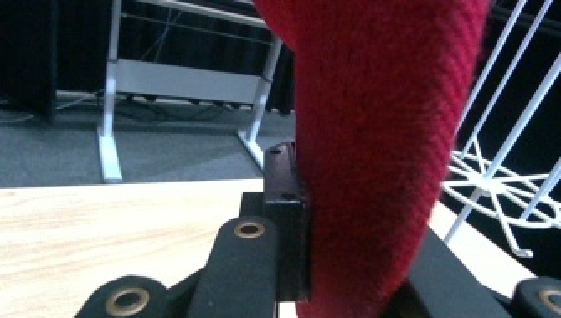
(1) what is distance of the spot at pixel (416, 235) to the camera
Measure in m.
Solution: 0.06
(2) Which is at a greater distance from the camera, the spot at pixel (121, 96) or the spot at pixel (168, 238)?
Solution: spot at pixel (121, 96)
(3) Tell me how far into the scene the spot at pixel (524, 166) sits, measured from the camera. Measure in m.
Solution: 1.22
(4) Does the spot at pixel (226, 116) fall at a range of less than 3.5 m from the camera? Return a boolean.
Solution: True
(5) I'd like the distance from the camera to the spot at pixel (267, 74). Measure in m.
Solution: 1.78
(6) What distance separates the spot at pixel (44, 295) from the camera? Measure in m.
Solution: 0.31
